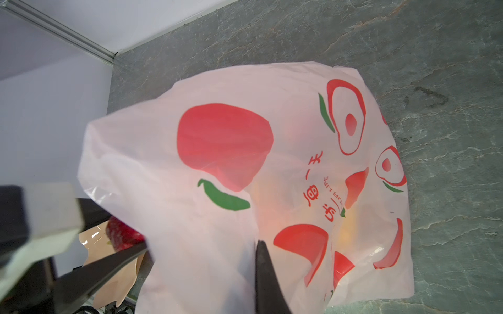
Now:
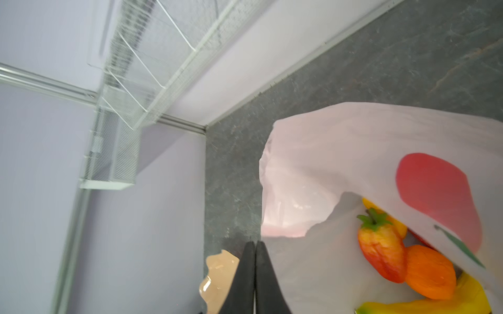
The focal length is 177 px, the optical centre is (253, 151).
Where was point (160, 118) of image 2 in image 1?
[33, 16]
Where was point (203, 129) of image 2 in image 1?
[112, 56]
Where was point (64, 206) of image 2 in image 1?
out of view
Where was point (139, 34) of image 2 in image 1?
out of view
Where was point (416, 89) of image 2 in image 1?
[315, 48]
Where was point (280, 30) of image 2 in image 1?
out of view
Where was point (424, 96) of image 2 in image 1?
[318, 56]
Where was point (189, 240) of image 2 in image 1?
[76, 186]
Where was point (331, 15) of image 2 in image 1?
out of view
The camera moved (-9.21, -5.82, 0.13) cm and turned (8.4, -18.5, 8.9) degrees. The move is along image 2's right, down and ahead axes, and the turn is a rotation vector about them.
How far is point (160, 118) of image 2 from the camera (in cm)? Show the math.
In image 1: (33, 16)
Lens distortion: small, but non-square pixels can throw off triangulation
Depth by eye ≈ 74.2 cm
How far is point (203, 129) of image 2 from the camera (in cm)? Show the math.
In image 1: (112, 56)
Lens distortion: small, but non-square pixels can throw off triangulation
Depth by eye ≈ 87.0 cm
